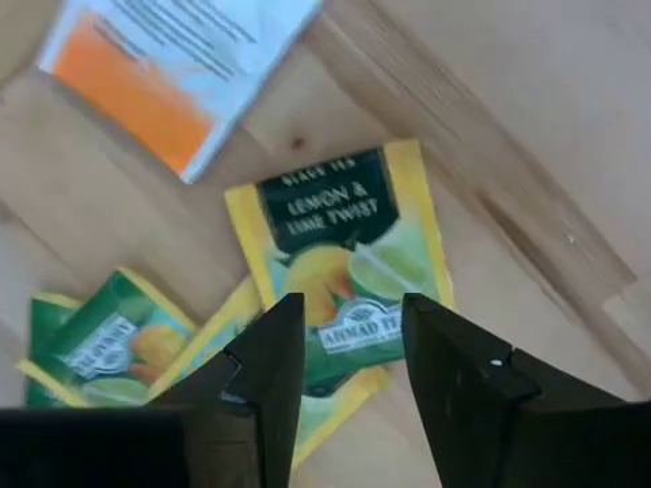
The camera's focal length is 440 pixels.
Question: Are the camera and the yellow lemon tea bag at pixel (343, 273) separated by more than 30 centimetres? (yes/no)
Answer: no

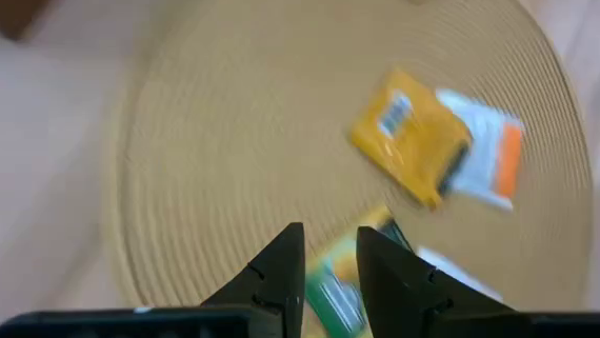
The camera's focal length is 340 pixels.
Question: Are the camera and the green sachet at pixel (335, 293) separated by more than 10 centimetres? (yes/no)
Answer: yes

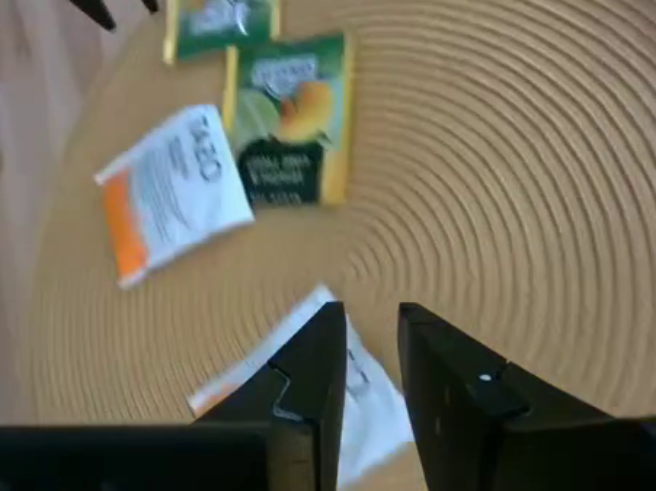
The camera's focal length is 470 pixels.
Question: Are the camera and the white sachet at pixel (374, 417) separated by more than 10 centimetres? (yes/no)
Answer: yes

